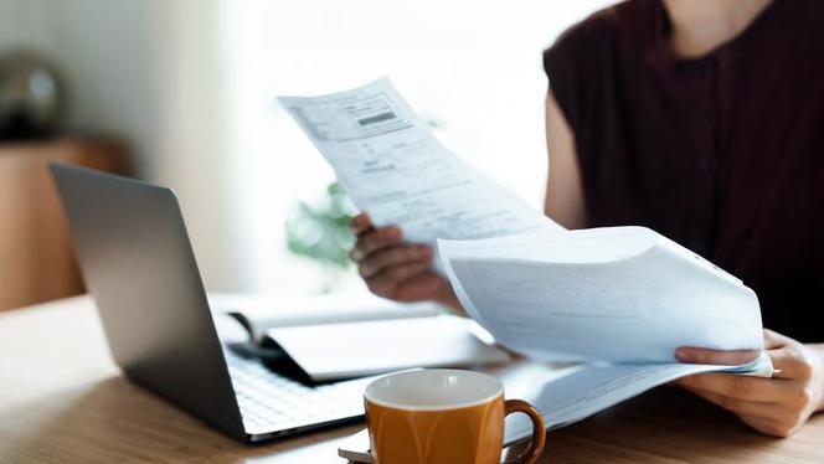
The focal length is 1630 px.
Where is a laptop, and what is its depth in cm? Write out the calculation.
Position in the image: (179, 316)
Edges: (50, 165), (288, 433)
Span in the image = √((288 - 50)² + (433 - 165)²) = 358 px
Real span ≈ 28.7 cm
Distance = focal length × real span / span in the image = 1630 × 28.7 / 358 = 130.7 cm
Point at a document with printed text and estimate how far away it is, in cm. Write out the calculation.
Position in the image: (406, 168)
Edges: (279, 98), (562, 230)
Span in the image = √((562 - 279)² + (230 - 98)²) = 312 px
Real span ≈ 25.9 cm
Distance = focal length × real span / span in the image = 1630 × 25.9 / 312 = 135.3 cm
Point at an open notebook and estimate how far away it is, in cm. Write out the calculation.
Position in the image: (359, 335)
Edges: (212, 303), (508, 355)
Span in the image = √((508 - 212)² + (355 - 303)²) = 301 px
Real span ≈ 27.0 cm
Distance = focal length × real span / span in the image = 1630 × 27.0 / 301 = 146.2 cm
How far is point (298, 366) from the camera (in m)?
1.41
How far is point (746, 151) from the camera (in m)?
1.59
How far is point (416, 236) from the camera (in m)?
1.51
